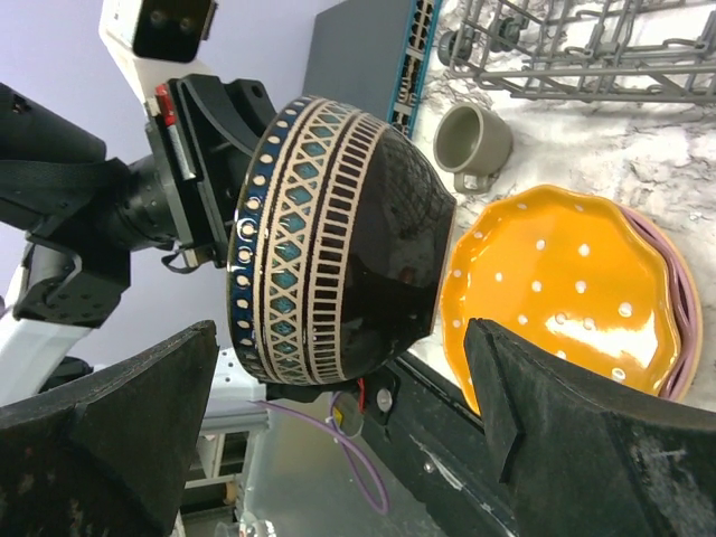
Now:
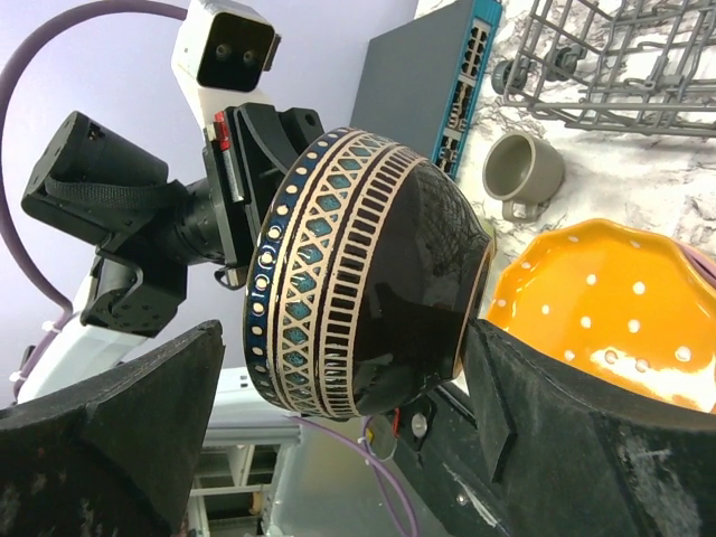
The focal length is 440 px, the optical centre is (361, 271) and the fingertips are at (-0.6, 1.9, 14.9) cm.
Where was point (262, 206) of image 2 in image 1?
[216, 183]
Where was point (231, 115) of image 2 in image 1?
[174, 88]
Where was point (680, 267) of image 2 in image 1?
[620, 228]
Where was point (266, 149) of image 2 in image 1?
[216, 122]
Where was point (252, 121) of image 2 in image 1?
[198, 93]
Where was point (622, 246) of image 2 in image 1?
[567, 211]
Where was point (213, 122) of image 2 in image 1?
[154, 95]
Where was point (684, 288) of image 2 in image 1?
[624, 247]
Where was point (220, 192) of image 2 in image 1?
[169, 170]
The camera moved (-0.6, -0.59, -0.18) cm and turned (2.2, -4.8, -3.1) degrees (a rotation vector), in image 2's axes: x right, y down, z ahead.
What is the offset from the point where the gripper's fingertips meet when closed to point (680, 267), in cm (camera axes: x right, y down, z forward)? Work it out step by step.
In image 1: (620, 228)
Lens distortion: small
Without the rotation = (620, 228) rotated by (-2.2, 4.8, 3.1) degrees = (673, 259)
Parallax in y = 259 - 267 = -8 px, too small to triangulate
Estimated depth ≈ 26.9 cm
Right of the camera ≈ 19.8 cm
Down from the camera ≈ -0.2 cm
From the fingertips = (right, down, depth) - fingertips = (19.8, -0.2, 26.9) - (-0.6, 1.9, 14.9) = (20.4, -2.1, 12.0) cm
Between the fingers? no
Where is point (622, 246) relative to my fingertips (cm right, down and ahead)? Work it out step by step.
In image 1: (567, 211)
Lens distortion: small
Without the rotation = (567, 211) rotated by (-2.2, 4.8, 3.1) degrees = (616, 239)
Parallax in y = 239 - 246 = -7 px, too small to triangulate
Estimated depth ≈ 30.9 cm
Right of the camera ≈ 18.6 cm
Down from the camera ≈ -1.8 cm
From the fingertips = (right, down, depth) - fingertips = (18.6, -1.8, 30.9) - (-0.6, 1.9, 14.9) = (19.2, -3.7, 16.0) cm
Between the fingers? no
